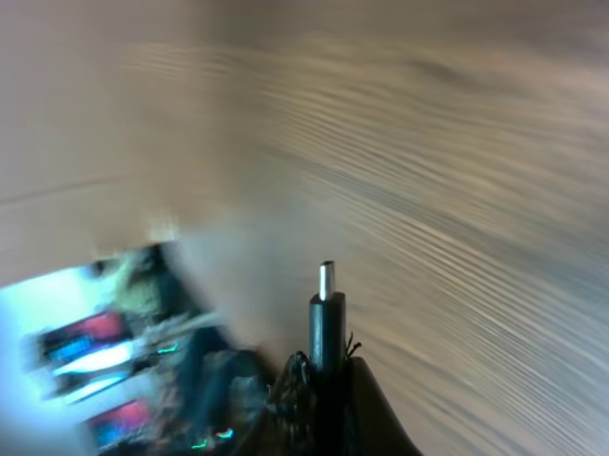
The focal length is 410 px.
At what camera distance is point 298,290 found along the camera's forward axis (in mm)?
368

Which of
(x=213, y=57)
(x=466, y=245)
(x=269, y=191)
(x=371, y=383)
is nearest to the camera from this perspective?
(x=371, y=383)

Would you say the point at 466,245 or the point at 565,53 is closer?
the point at 565,53

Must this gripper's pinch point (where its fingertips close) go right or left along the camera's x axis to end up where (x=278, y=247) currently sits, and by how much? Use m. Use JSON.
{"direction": "left", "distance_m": 0.031}

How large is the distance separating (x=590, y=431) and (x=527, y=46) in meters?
0.15

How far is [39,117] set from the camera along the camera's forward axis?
0.69 m

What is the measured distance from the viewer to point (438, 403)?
0.774ft

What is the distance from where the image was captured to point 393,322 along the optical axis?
25.2 centimetres

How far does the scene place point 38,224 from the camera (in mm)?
739

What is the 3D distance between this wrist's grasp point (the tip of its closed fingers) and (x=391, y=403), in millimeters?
216

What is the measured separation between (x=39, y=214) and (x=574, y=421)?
31.88 inches

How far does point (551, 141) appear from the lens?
13.5 cm

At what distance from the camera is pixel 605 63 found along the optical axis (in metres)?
0.11

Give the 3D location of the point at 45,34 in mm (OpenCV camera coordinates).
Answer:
(-396, -297, 661)

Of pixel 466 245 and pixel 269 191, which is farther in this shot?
pixel 269 191

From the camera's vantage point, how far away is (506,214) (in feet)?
0.52

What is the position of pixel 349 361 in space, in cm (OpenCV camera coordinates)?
(1.0, 2.8, 8.6)

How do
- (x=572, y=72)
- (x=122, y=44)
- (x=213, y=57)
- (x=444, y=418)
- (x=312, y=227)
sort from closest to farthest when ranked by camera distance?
(x=572, y=72) → (x=444, y=418) → (x=312, y=227) → (x=213, y=57) → (x=122, y=44)

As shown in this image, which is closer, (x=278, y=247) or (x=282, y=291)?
(x=278, y=247)

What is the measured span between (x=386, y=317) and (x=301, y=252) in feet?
0.34

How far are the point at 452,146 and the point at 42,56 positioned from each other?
0.72 meters

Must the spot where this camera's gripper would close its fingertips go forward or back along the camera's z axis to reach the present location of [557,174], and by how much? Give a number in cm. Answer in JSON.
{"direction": "forward", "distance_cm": 4.2}

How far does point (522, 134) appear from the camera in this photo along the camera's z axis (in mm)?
144

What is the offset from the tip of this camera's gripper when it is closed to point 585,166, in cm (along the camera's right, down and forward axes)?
(8.5, -5.5, 3.3)

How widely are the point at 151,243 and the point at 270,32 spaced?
661 mm

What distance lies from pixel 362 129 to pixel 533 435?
0.17 m

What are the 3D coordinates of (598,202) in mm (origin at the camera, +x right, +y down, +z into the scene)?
(97, -9, 127)
